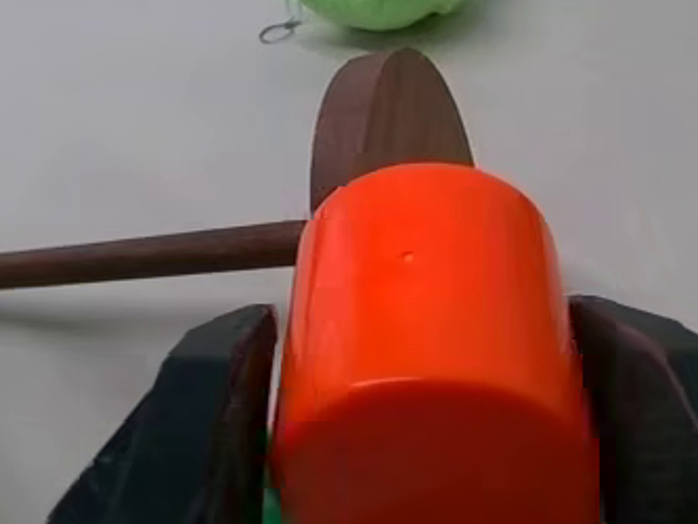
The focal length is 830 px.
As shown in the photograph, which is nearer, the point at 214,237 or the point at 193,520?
the point at 193,520

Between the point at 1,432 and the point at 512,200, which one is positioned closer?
the point at 512,200

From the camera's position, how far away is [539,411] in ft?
0.251

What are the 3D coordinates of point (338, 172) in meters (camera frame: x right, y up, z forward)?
(-0.002, 0.018, 0.162)

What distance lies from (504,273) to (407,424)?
0.020 m

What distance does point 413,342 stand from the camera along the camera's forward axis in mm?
79

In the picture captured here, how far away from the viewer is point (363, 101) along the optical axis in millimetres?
173

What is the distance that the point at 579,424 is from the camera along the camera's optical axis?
0.079 metres

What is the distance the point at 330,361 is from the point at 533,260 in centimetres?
2.7

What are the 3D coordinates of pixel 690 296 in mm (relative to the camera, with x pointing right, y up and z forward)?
(88, -9, 214)

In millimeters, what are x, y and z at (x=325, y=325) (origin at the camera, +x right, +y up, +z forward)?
(-2, -7, 86)

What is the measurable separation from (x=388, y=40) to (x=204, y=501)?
31.0cm

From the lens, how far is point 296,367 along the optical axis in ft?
0.281

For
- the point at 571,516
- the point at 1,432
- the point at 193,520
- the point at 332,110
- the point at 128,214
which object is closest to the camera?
the point at 193,520

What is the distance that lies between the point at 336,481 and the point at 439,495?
0.034 ft

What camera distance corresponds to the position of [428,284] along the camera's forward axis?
85 millimetres

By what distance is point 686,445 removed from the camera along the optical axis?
0.229 feet

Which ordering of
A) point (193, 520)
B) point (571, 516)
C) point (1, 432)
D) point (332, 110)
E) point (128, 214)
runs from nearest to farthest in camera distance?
1. point (193, 520)
2. point (571, 516)
3. point (332, 110)
4. point (1, 432)
5. point (128, 214)

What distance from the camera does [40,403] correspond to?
23.2cm

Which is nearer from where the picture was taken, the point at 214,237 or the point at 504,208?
the point at 504,208

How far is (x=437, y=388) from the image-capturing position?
0.076 m

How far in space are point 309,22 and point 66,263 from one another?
0.637 ft

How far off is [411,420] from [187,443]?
0.83 inches
